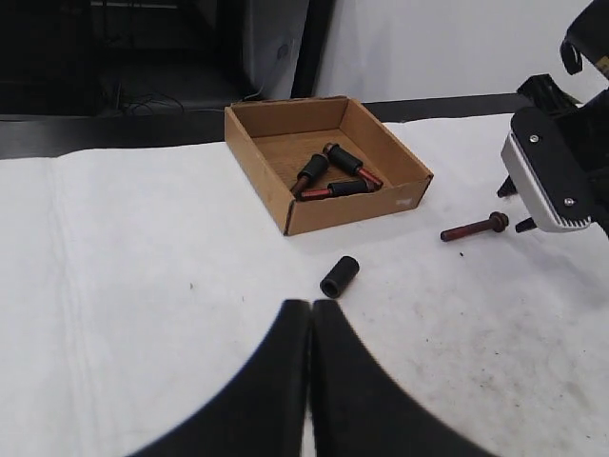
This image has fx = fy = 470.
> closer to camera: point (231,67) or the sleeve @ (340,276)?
the sleeve @ (340,276)
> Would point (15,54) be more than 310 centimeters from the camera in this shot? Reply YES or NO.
NO
